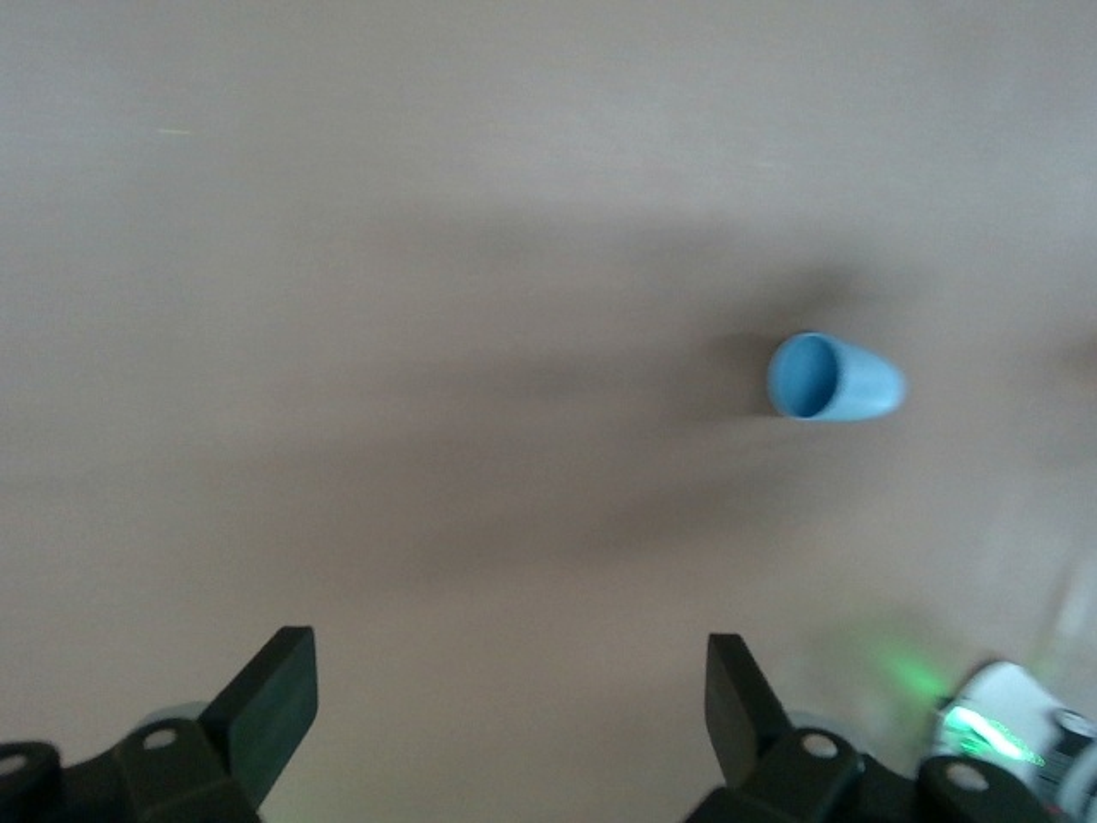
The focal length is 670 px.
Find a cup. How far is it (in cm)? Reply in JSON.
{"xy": [825, 378], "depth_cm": 62.2}
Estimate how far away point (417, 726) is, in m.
0.590
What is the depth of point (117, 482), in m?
0.434
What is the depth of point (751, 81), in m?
0.523
